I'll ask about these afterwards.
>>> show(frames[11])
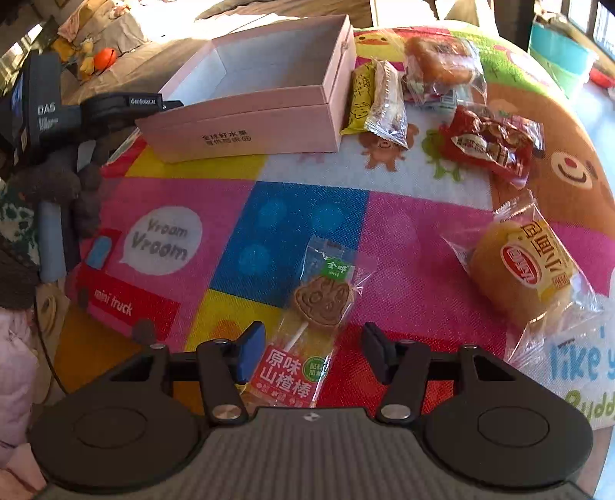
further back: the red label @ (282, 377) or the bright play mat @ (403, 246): the bright play mat
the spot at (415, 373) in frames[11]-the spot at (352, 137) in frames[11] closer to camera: the spot at (415, 373) in frames[11]
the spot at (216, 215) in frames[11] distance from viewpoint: 228 millimeters
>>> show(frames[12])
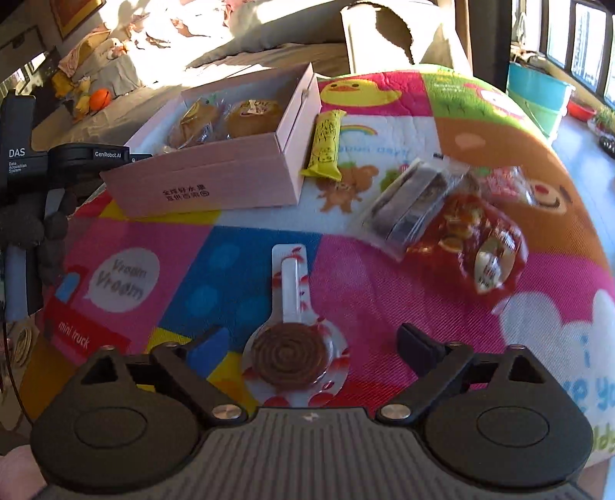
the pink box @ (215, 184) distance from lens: 221 millimeters
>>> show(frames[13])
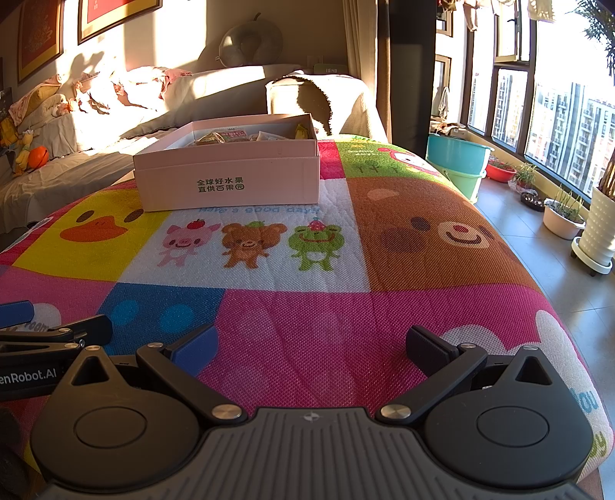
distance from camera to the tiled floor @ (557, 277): 1026 millimeters
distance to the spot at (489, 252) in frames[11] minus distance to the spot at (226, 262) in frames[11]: -65 millimeters
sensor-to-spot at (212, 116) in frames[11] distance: 213 millimeters
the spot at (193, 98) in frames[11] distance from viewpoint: 297 millimeters
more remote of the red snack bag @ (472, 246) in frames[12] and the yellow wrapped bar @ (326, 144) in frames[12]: the yellow wrapped bar
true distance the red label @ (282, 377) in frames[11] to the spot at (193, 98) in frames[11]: 332 millimeters
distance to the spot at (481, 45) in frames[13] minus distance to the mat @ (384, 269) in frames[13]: 2014 millimeters
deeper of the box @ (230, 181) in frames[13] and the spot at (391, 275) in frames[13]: the box @ (230, 181) in frames[13]
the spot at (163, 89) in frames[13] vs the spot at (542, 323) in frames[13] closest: the spot at (542, 323) in frames[13]
